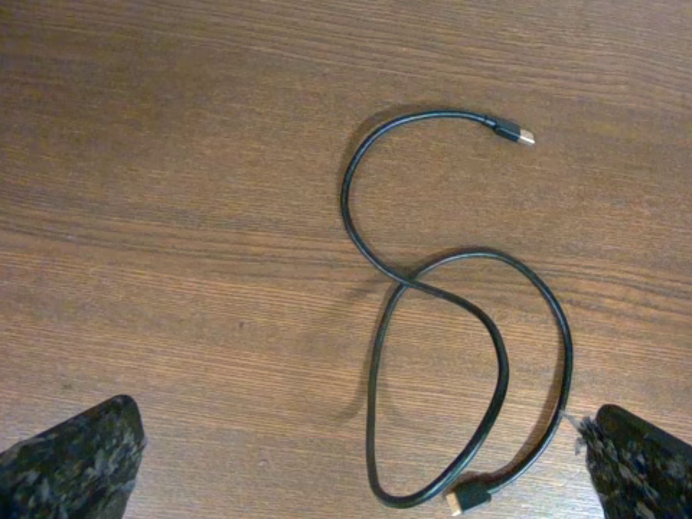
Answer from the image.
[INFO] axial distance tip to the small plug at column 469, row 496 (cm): 13
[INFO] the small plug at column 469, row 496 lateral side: right
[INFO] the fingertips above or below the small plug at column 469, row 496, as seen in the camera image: above
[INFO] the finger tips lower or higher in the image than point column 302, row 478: higher
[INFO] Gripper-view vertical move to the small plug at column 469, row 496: down
